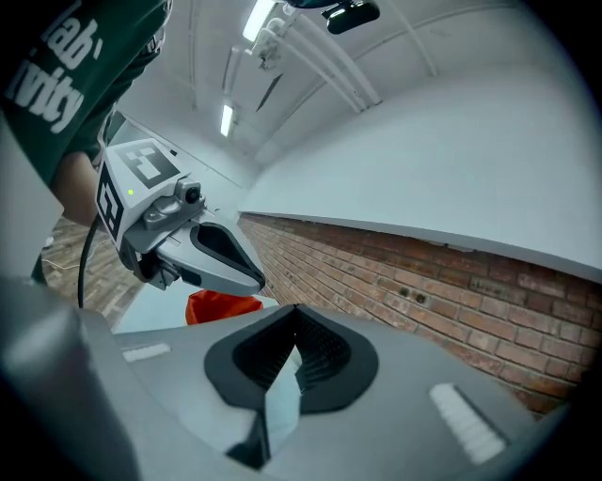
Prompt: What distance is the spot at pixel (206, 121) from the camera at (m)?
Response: ~2.765 m

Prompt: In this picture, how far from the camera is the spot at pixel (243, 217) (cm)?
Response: ~373.7 cm

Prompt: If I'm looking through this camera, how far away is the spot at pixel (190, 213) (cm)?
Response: ~12.8 cm

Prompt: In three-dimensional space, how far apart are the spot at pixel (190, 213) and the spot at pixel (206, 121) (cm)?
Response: ~466.3 cm

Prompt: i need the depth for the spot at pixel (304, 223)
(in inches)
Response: ~50.4 in

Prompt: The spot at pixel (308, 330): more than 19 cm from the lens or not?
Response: no

